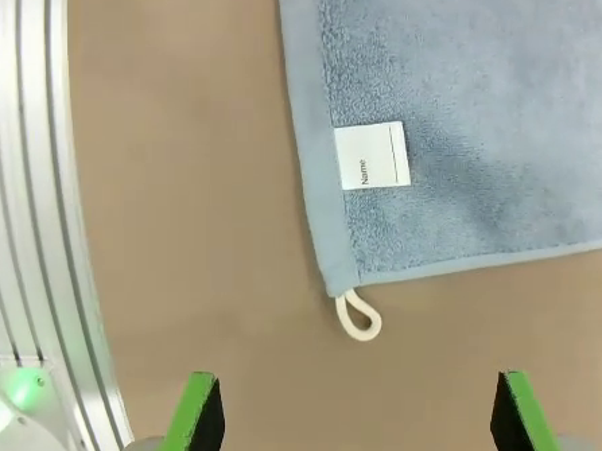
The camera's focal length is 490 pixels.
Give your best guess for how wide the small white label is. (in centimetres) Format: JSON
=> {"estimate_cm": 3}
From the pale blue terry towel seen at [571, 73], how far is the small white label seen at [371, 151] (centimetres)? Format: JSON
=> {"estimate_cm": 12}
